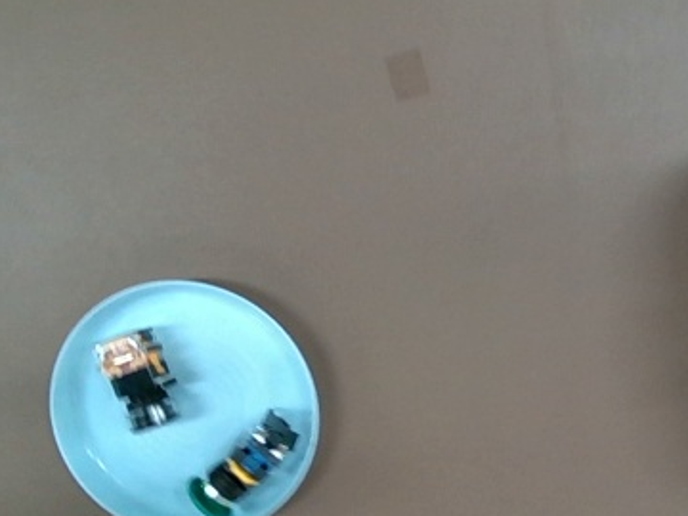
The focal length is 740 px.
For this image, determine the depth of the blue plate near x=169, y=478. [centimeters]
approx. 53.9 cm

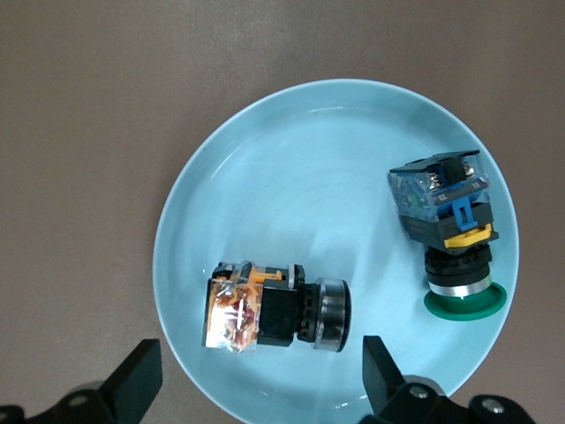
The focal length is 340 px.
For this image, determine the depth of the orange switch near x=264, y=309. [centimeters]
approx. 15.4 cm

